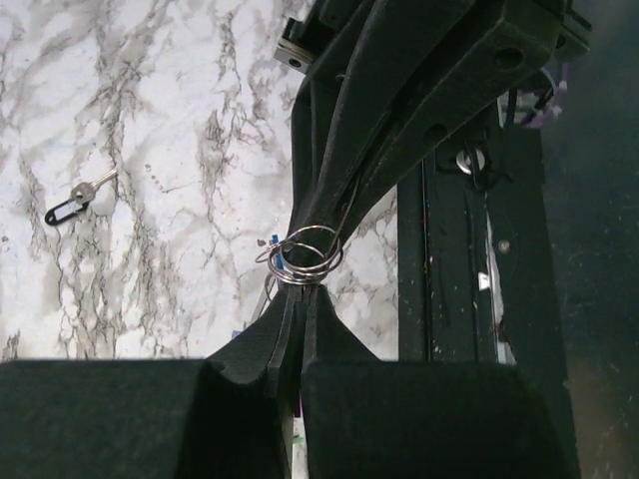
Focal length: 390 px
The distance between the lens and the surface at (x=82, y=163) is 0.44 m.
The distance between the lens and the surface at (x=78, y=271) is 0.40 m.
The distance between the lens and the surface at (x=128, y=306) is 0.39 m.
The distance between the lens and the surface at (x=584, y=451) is 0.34 m.
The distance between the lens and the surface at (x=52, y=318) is 0.39 m.
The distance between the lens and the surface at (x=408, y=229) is 0.41 m.
